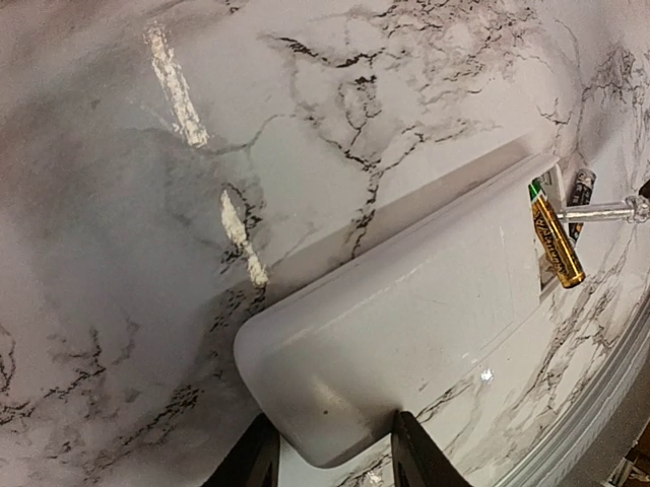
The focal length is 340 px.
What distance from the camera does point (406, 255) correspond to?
83 mm

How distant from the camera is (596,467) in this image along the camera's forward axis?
0.298 metres

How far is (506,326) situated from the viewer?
104 millimetres

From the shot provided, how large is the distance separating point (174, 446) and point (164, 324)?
4.1 cm

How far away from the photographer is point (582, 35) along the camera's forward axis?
13.0cm

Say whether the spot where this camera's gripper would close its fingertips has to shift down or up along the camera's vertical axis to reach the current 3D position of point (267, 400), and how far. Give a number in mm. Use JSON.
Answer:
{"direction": "up", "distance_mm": 18}

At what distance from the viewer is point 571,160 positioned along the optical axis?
0.135m

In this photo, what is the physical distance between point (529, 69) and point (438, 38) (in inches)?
2.08

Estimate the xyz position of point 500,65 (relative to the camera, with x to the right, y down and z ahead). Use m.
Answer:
(0.064, -0.071, 0.107)

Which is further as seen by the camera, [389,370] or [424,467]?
[389,370]

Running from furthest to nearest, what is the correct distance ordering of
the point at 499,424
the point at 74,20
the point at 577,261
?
the point at 499,424, the point at 577,261, the point at 74,20

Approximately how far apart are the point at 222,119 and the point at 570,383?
0.801 ft

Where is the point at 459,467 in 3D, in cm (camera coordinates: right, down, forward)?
(6.5, 11.0, 14.2)

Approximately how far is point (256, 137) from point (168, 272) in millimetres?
39

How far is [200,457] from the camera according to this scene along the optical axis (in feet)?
0.287

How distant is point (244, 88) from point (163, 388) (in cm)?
8.1

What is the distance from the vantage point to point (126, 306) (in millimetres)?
74

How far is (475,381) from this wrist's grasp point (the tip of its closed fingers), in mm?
71

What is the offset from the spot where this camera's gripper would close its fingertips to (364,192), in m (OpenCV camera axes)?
(0.008, -0.069, 0.001)

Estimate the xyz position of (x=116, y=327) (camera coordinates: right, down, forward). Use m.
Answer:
(-0.054, 0.019, 0.073)

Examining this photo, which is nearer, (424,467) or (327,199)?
(424,467)

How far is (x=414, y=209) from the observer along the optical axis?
101mm

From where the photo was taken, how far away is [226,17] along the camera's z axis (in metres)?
0.070

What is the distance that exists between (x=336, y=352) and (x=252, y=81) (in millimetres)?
69

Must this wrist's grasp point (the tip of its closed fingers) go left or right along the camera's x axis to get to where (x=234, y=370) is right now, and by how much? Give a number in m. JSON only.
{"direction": "left", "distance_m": 0.028}

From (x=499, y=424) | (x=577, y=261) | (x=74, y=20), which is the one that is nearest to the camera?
(x=74, y=20)
